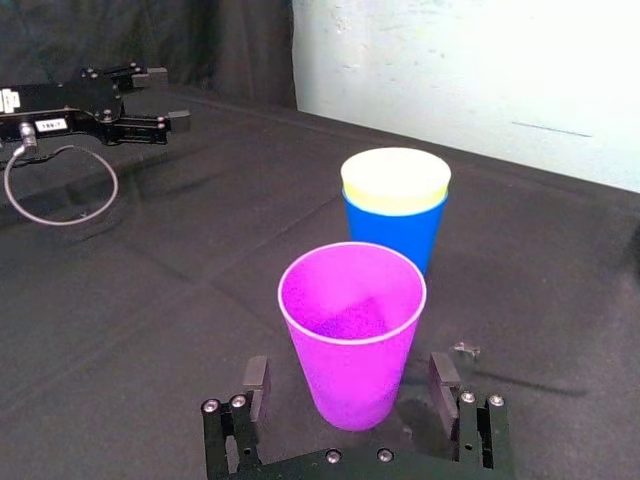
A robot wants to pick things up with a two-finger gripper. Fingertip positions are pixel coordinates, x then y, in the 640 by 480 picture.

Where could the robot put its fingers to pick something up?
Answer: [[263, 331], [443, 332]]

